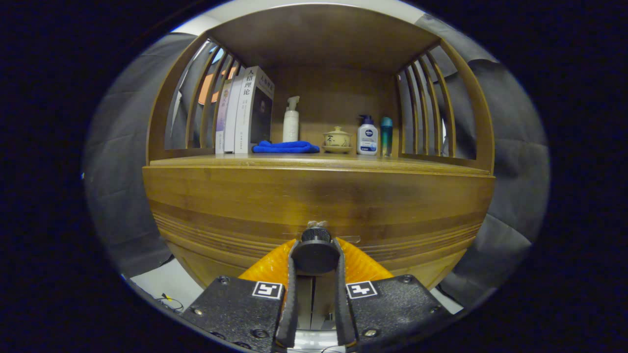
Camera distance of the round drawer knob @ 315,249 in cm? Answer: about 10.5 cm
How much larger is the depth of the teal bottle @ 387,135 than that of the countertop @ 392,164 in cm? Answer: about 30.6 cm
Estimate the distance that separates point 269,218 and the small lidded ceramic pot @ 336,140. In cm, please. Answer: about 32.0 cm
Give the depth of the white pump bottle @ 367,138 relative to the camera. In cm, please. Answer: about 43.6 cm
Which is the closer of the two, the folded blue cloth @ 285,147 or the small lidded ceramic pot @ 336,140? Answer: the folded blue cloth
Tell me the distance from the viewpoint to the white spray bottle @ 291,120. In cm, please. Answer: about 42.0 cm
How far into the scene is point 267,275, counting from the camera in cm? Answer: about 7.8 cm
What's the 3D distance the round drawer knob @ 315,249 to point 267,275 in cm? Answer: about 4.1 cm
